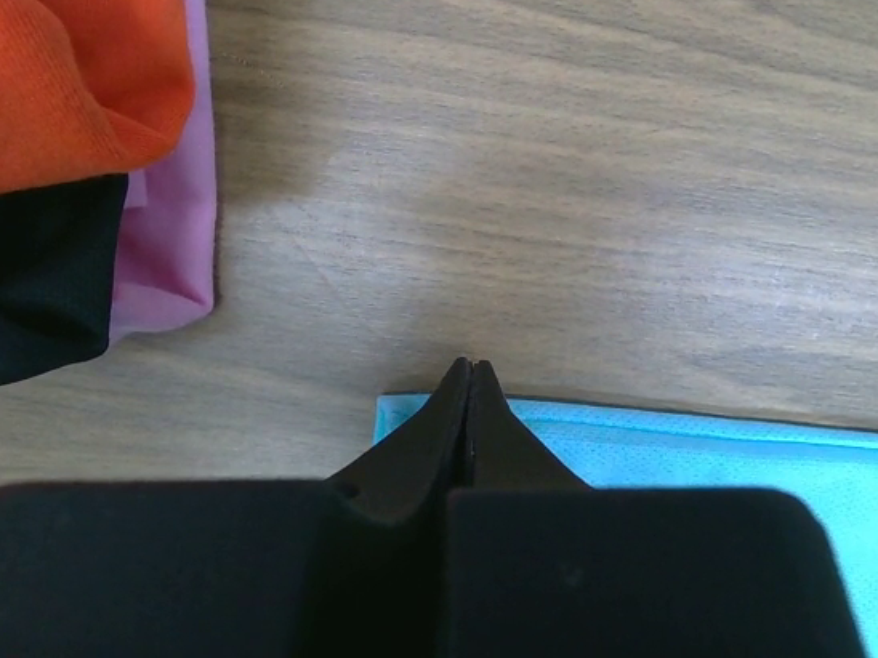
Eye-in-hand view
**Question:** With 6.2cm more along my pointing direction, would I still be short of the pink shirt at pixel (175, 223)? Yes or no?
**Answer:** no

**Question:** Hey, is the black shirt at pixel (37, 279) within 20cm of your fingertips right now? Yes or no?
**Answer:** yes

**Question:** Compute the lateral displacement of the pink shirt at pixel (175, 223) from the center of the fingertips. Reply in plain English.
**Answer:** My estimate is 7cm left.

